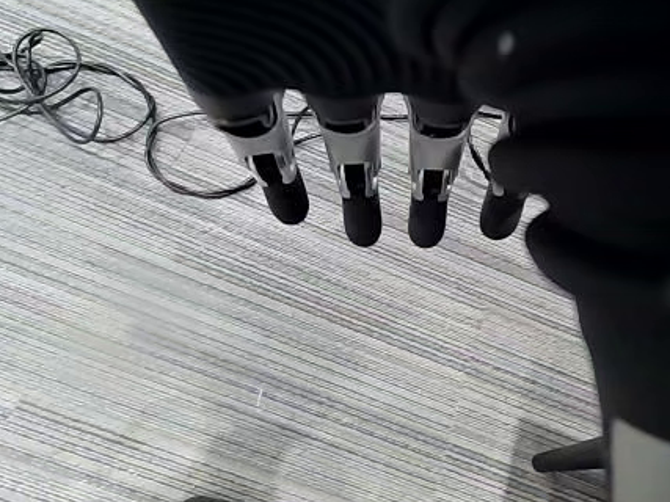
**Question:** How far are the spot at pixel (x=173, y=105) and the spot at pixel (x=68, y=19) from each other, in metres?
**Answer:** It comes to 0.186 m.

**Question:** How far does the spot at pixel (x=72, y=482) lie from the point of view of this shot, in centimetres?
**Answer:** Roughly 48.3 cm from the viewpoint.

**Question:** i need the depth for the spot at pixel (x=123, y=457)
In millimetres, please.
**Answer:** Roughly 495 mm from the viewpoint.

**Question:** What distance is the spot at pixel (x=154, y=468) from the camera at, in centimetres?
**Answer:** Roughly 49.1 cm from the viewpoint.

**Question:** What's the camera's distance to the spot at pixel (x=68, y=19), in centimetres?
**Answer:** The camera is 72.6 cm from the spot at pixel (x=68, y=19).

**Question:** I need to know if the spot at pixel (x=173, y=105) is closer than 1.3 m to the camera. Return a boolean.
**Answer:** true

